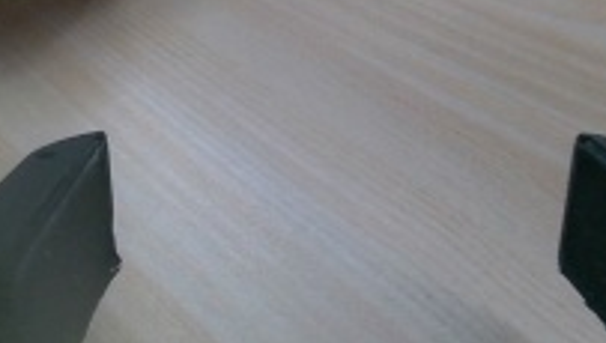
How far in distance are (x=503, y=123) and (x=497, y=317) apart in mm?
49

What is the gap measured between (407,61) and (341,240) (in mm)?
55

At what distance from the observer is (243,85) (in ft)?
0.580

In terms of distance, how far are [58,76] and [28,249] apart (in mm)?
131

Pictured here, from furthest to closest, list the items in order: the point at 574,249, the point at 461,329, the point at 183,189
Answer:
1. the point at 183,189
2. the point at 461,329
3. the point at 574,249

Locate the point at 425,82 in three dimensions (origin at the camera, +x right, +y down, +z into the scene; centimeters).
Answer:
(3.2, -2.4, 17.1)

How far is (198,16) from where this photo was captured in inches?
7.58

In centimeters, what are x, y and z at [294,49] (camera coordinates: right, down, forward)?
(-0.3, -3.5, 18.2)

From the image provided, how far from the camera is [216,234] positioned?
155mm

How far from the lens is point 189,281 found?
0.150 metres

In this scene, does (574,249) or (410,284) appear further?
(410,284)

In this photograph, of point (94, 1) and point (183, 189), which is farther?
point (94, 1)

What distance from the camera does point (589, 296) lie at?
0.097 metres

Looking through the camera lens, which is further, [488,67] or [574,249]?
[488,67]

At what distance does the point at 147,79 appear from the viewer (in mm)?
182

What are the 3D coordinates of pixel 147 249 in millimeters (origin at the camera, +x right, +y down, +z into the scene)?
(-37, 18, 155)

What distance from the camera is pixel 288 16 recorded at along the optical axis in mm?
189

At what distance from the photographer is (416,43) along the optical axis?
0.585 ft

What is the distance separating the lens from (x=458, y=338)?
0.451 feet

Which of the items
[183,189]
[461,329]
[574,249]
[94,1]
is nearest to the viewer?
[574,249]

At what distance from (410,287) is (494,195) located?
3.0 centimetres

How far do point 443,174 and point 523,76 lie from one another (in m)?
0.037

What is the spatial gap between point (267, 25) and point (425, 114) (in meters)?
0.055
